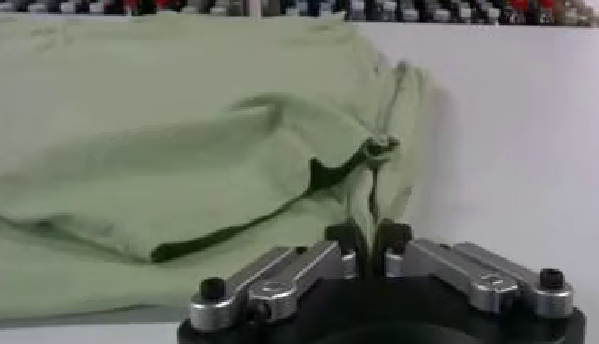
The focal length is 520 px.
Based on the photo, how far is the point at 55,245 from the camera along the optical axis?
0.833 ft

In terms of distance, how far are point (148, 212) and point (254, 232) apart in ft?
0.166

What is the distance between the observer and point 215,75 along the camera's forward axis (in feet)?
1.314

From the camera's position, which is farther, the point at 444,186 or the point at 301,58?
the point at 301,58

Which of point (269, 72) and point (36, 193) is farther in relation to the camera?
point (269, 72)

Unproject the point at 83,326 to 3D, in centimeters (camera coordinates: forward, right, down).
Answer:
(21.6, -8.2, 5.9)

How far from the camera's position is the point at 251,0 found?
3.886 feet

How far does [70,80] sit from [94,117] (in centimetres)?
7.0

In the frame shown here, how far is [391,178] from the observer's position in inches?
10.28

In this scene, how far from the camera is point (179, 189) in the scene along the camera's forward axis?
274 mm

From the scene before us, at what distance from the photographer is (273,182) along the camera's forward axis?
0.904 ft

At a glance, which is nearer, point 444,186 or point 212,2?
point 444,186

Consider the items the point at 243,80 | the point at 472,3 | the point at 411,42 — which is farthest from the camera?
the point at 472,3

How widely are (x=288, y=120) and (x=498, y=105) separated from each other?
6.11 inches

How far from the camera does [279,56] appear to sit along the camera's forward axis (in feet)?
1.411

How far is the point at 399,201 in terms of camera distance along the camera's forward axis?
25.2cm

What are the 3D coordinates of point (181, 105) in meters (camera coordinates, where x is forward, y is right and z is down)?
(0.358, -0.076, -0.045)

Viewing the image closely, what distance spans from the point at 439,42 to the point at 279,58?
5.87 inches

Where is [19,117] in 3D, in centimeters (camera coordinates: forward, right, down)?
(34.8, -17.0, -3.4)

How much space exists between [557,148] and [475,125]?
5.5cm

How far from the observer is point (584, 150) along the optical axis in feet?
0.980

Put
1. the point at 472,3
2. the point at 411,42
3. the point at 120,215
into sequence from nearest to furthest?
the point at 120,215 < the point at 411,42 < the point at 472,3

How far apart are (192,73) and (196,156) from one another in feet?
0.438
